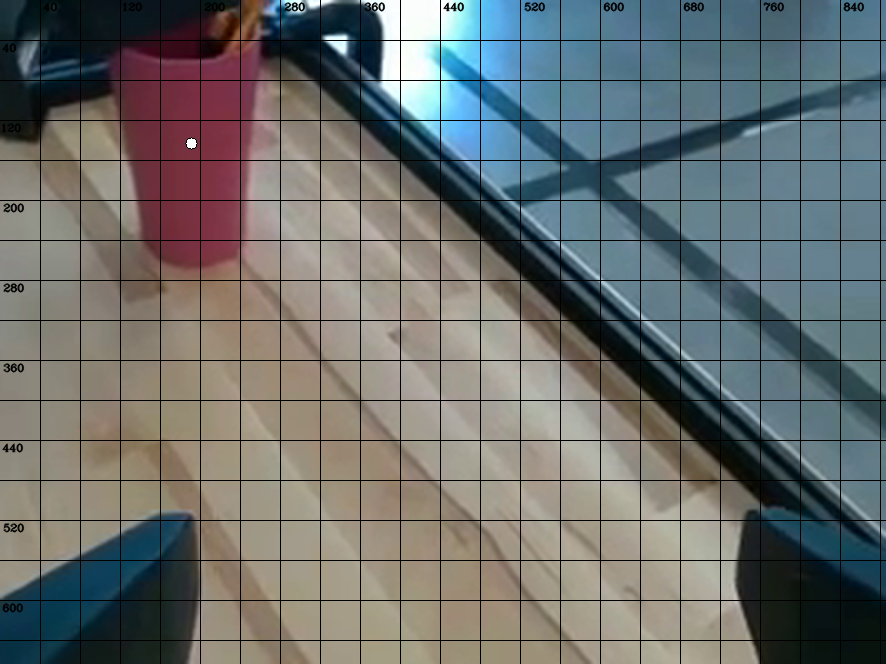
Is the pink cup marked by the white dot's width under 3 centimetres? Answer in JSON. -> {"answer": false}
